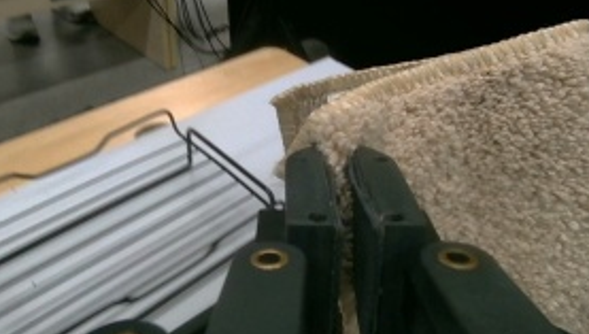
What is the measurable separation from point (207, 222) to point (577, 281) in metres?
0.296

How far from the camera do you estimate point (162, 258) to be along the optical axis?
0.348m

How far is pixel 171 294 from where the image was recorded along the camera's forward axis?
1.064ft

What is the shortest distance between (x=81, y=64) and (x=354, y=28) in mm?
1034

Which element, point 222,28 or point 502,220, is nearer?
point 502,220

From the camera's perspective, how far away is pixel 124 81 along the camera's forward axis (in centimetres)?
166.2

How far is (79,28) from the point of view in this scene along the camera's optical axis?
193.9 cm

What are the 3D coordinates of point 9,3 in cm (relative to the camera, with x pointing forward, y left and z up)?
(124.5, 78.4, 45.1)

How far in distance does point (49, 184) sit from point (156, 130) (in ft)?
0.427

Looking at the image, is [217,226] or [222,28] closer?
[217,226]

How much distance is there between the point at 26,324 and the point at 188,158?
188mm

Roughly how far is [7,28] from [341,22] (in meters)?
1.367

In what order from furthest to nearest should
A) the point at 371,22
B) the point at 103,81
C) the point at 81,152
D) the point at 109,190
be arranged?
the point at 103,81 > the point at 371,22 > the point at 81,152 > the point at 109,190

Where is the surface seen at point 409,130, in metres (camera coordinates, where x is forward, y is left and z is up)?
(0.113, -0.028, 0.009)

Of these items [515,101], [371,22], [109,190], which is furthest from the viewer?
[371,22]

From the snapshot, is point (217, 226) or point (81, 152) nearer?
point (217, 226)

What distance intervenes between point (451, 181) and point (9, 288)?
1.046 feet

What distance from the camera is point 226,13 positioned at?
5.935 ft

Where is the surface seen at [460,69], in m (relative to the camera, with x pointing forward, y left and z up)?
(0.117, -0.042, 0.025)

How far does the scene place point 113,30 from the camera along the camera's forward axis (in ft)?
6.203

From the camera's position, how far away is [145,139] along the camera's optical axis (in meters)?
0.452

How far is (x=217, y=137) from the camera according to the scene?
0.469 meters

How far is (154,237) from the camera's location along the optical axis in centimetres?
36.2
